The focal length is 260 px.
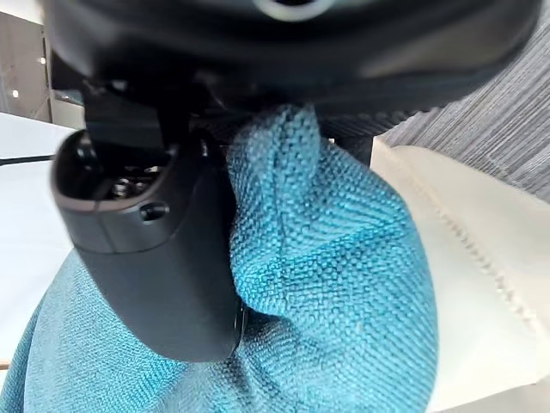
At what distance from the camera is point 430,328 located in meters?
0.081

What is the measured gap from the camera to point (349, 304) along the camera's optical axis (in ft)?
0.209

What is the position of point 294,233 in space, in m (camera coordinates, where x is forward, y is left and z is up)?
(0.058, -0.003, -0.005)

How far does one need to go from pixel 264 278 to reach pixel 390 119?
0.158 feet

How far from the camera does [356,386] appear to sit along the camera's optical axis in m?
0.073

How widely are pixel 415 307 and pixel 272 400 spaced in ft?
0.166

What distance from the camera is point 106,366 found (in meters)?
0.095

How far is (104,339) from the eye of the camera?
0.096 m

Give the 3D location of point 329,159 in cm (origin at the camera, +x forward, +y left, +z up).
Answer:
(6.1, -1.1, 1.2)

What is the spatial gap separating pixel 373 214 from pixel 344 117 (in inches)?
0.94

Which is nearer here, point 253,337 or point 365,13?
point 365,13

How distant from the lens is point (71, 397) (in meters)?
0.099

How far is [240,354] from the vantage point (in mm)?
77

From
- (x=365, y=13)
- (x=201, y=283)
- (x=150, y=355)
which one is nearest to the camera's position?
(x=365, y=13)

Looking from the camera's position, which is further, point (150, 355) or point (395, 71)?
point (150, 355)

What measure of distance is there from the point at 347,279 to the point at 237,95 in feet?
0.159

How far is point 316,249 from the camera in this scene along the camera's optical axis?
0.061m

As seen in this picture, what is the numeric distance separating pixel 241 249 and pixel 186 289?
0.016 meters

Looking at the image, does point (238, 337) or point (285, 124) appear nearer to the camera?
point (285, 124)

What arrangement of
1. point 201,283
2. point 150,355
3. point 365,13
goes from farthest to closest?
point 150,355, point 201,283, point 365,13

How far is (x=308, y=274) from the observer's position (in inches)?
2.42

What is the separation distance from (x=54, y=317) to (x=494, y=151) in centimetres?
77.5

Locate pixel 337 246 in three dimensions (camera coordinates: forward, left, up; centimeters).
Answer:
(6.2, -1.3, -0.9)
